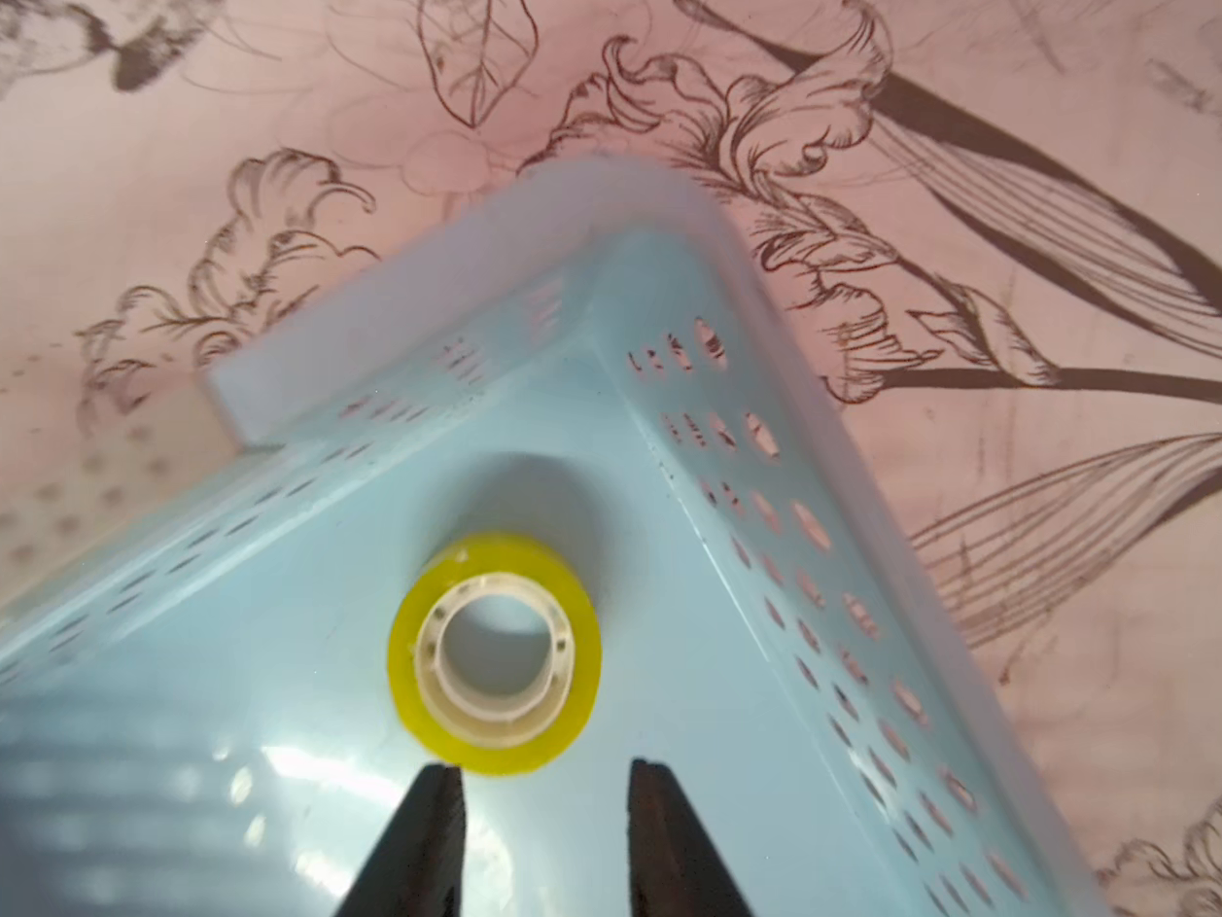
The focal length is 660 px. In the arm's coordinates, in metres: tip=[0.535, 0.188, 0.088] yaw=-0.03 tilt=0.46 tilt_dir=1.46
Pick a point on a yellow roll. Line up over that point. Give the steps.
Yellow roll: at (487, 732)
Spot straight below the gripper: (539, 662)
Error right in the image ≈ -0.012 m
Error up in the image ≈ -0.013 m
Image right, in the arm's axes = (cos(yaw), sin(yaw)) = (cos(-0.03), sin(-0.03)) = (1.000, -0.030)
Image up, in the arm's axes = (-sin(yaw), cos(yaw)) = (0.030, 1.000)
Move = error right × image right + error up × image up = -0.012 × (1.000, -0.030) + (-0.013) × (0.030, 1.000) = (-0.012, -0.013) m
Goal = tip + move = (0.535, 0.188) + (-0.012, -0.013) = (0.523, 0.175) m
Distance to move = √((-0.012)² + (-0.013)²) = 0.018 m
Already lined up (within 0.02 m)? 0.018 < 0.02, so yes
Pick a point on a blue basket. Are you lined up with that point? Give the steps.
Blue basket: at (130, 805)
Spot straight below the gripper: (539, 662)
Error right in the image ≈ -0.102 m
Error up in the image ≈ -0.037 m
Image right, in the arm's axes = (cos(yaw), sin(yaw)) = (cos(-0.03), sin(-0.03)) = (1.000, -0.030)
Image up, in the arm's axes = (-sin(yaw), cos(yaw)) = (0.030, 1.000)
Move = error right × image right + error up × image up = -0.102 × (1.000, -0.030) + (-0.037) × (0.030, 1.000) = (-0.103, -0.034) m
Goal = tip + move = (0.535, 0.188) + (-0.103, -0.034) = (0.432, 0.154) m
Distance to move = √((-0.103)² + (-0.034)²) = 0.108 m
Lined up (within 0.02 m)? 0.108 ≥ 0.02, so no
